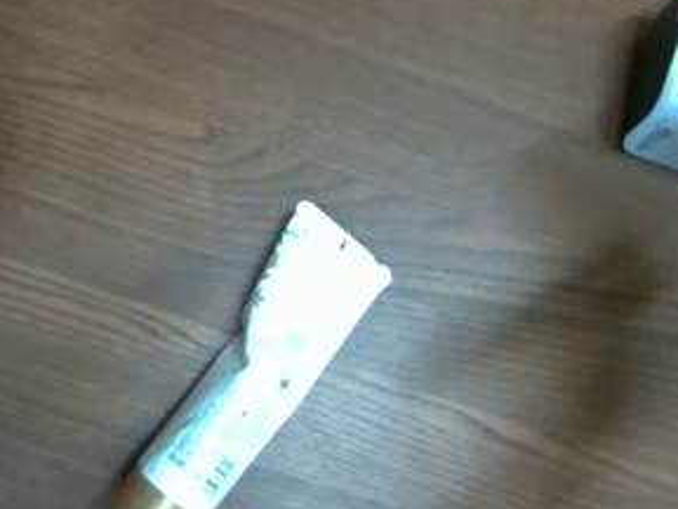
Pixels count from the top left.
the spot at pixel <154, 387> distance from viewpoint = 0.462m
real distance the spot at pixel <24, 375> to the spot at pixel <57, 397> = 0.023m
real distance the spot at pixel <450, 326> to the spot at pixel <1, 90> = 0.325m
